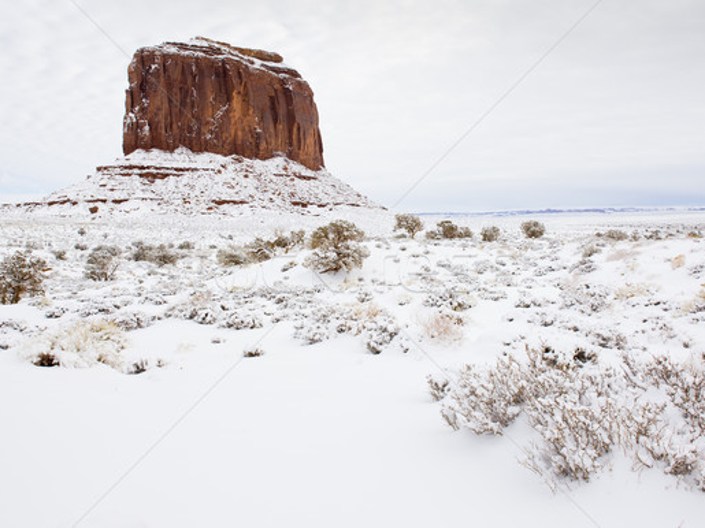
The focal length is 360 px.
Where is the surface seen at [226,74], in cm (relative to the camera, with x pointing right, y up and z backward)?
(-2771, 4147, -7849)

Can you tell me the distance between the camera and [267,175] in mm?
71628

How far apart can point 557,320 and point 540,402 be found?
152 inches

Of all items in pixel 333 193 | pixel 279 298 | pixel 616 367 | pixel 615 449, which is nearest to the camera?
pixel 615 449

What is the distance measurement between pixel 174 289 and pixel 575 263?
11.3m

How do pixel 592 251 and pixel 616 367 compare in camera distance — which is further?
pixel 592 251

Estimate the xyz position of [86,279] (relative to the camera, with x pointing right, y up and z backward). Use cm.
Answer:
(-910, -54, -1204)

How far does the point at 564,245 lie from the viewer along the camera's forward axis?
1336 centimetres

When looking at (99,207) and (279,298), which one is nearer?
(279,298)

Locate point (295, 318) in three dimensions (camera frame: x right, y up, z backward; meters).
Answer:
(-1.24, -1.15, -7.70)

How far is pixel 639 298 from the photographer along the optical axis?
6.87 m

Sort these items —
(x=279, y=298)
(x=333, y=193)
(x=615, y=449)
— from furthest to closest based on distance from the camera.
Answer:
(x=333, y=193), (x=279, y=298), (x=615, y=449)

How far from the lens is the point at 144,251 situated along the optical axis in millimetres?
16511

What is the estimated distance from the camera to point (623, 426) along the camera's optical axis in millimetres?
2525

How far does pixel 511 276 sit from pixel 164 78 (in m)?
87.0

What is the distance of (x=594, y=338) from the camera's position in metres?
5.21

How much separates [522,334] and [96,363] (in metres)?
6.24

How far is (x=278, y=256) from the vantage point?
576 inches

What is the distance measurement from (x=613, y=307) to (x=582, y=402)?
4739 mm

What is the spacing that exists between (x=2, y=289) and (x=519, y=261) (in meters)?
14.7

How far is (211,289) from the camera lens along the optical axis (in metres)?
10.4

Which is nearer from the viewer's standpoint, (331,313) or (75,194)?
(331,313)

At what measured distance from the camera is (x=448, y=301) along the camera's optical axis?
7.84 m
